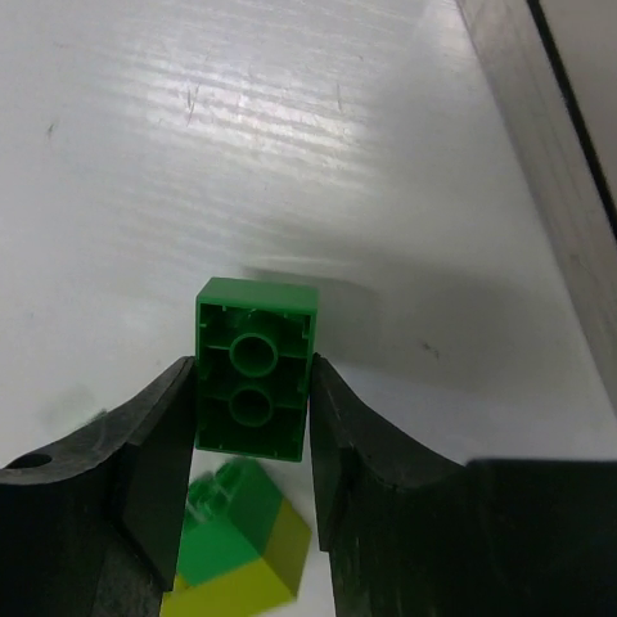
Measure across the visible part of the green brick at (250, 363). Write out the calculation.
Physical span ≈ 4.7 cm
Edges: (241, 452), (259, 282)
Span in pixels = √((259 - 241)² + (452 - 282)²) = 171 px
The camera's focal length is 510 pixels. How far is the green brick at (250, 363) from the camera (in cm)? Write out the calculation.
Depth = focal length · physical span / span in pixels = 510 · 4.7 / 171 = 14.0 cm
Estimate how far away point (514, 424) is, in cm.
15.4
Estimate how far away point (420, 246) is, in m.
0.144
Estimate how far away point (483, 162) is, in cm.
13.4
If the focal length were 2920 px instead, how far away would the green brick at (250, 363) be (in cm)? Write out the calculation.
Depth = focal length · physical span / span in pixels = 2920 · 4.7 / 171 = 80.3 cm
